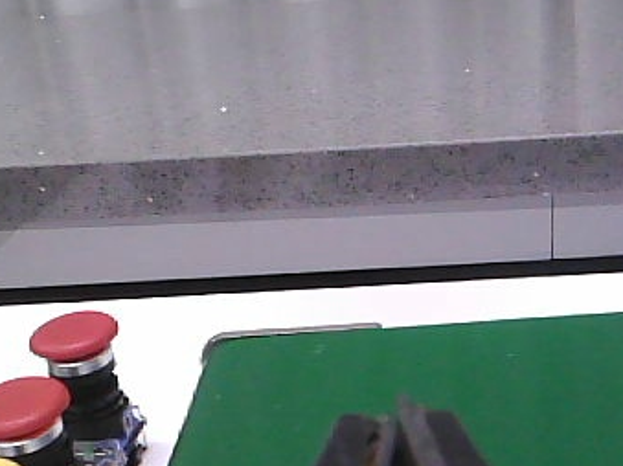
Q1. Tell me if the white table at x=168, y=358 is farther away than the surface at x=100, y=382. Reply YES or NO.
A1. YES

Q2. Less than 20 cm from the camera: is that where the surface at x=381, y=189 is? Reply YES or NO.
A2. NO

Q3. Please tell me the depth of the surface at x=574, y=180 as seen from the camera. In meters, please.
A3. 0.55 m

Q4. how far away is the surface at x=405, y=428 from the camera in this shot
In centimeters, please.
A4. 11 cm

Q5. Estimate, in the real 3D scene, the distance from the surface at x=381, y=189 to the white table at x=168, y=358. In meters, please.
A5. 0.17 m

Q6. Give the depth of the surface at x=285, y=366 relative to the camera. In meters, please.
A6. 0.38 m

